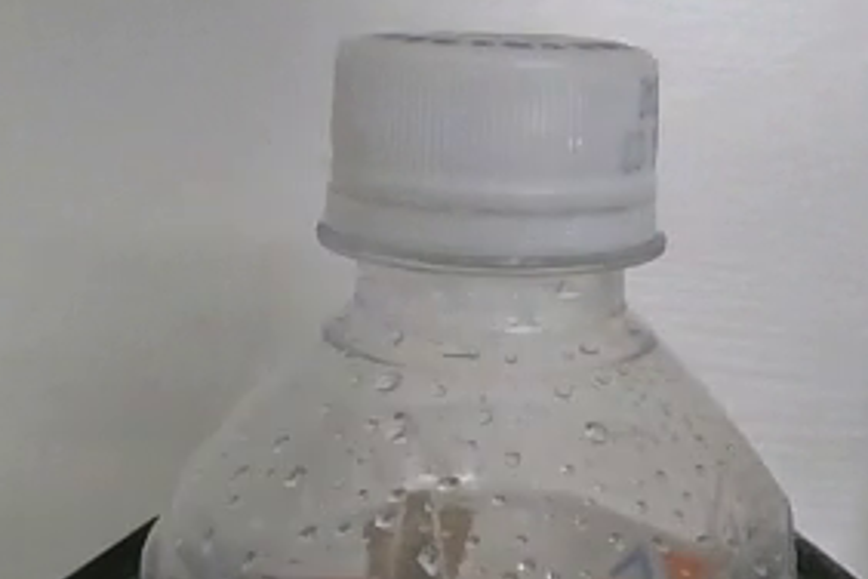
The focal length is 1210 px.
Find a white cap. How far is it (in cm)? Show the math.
Location: (494, 152)
Edges: (333, 150), (654, 150)
Span in the image = 654 - 333 = 321 px
True span ~ 2.9 cm
Depth = focal length * true span / span in the image = 1210 * 2.9 / 321 = 10.9 cm
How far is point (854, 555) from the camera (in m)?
0.282
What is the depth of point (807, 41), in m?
0.259
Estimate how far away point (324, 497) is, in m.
0.103
